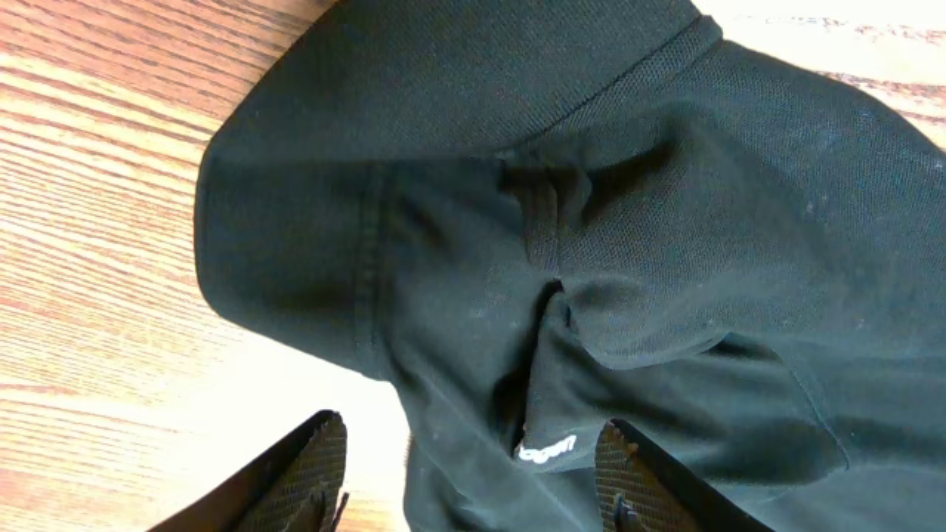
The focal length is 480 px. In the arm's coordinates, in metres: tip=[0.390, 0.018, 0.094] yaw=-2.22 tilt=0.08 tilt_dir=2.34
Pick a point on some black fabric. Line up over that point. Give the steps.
Black fabric: pixel (478, 155)
Spot straight below the gripper: (476, 225)
Offset right in the picture: about 0.000 m
Offset up in the picture: about 0.026 m
Picture right, in the arm's axes = (cos(yaw), sin(yaw)) = (cos(-2.22), sin(-2.22)) = (-0.605, -0.797)
Picture up, in the arm's axes = (-sin(yaw), cos(yaw)) = (0.797, -0.605)
Move = offset right * picture right + offset up * picture up = 0.000 * (-0.605, -0.797) + 0.026 * (0.797, -0.605) = (0.021, -0.016) m
Target = tip + move = (0.390, 0.018) + (0.021, -0.016) = (0.411, 0.002) m
Length of the move = sqrt(0.021^2 + (-0.016)^2) = 0.026 m
Lined up before the move (within 0.02 m)? 0.026 >= 0.02, so no
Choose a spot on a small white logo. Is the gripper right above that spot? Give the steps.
Small white logo: pixel (537, 455)
Spot straight below the gripper: (476, 225)
Offset right in the picture: about 0.028 m
Offset up in the picture: about -0.105 m
Picture right, in the arm's axes = (cos(yaw), sin(yaw)) = (cos(-2.22), sin(-2.22)) = (-0.605, -0.797)
Picture up, in the arm's axes = (-sin(yaw), cos(yaw)) = (0.797, -0.605)
Move = offset right * picture right + offset up * picture up = 0.028 * (-0.605, -0.797) + (-0.105) * (0.797, -0.605) = (-0.101, 0.041) m
Target = tip + move = (0.390, 0.018) + (-0.101, 0.041) = (0.289, 0.059) m
Length of the move = sqrt((-0.101)^2 + 0.041^2) = 0.109 m
Lined up (within 0.02 m)? 0.109 >= 0.02, so no
